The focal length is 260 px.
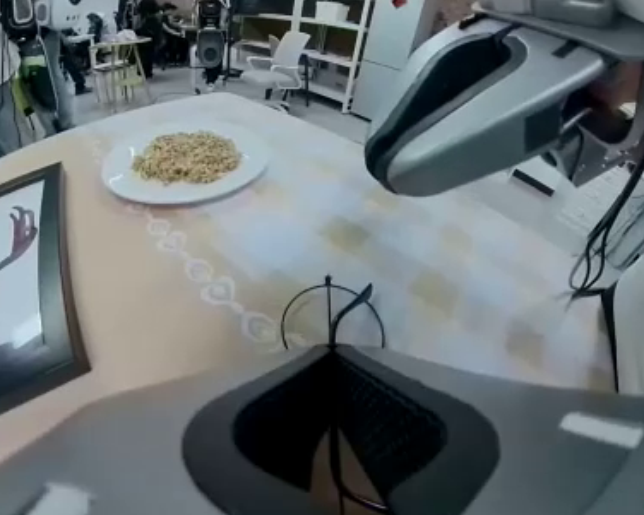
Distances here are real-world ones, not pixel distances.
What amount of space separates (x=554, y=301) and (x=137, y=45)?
3.640 meters

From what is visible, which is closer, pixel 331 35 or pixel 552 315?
pixel 552 315

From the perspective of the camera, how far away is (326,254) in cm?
17.1

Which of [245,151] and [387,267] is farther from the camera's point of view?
[245,151]

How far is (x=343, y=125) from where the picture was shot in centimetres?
247.9

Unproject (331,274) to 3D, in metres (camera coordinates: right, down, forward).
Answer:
(0.006, 0.011, 0.161)

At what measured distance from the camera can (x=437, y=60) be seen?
3.99 inches

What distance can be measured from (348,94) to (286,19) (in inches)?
57.08

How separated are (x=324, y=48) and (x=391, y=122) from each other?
3619 mm

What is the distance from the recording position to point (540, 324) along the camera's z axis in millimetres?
156

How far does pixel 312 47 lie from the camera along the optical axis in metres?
2.671

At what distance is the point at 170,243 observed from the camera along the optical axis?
0.153 metres

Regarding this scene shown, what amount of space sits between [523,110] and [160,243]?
0.655 feet

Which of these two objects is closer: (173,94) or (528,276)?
(528,276)

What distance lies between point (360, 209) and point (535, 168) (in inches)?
129.37

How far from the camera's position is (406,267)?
17.4 centimetres

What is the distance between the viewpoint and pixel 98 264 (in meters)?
0.131

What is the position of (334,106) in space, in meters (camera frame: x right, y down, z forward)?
(0.158, -1.886, 2.867)

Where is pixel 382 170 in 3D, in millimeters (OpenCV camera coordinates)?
(25, -36, 100)

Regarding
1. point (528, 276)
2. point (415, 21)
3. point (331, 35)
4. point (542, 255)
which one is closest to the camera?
point (528, 276)

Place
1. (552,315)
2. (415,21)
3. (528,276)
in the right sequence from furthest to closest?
(415,21)
(528,276)
(552,315)

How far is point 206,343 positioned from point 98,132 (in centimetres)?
30.6

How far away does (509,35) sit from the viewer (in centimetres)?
7.7
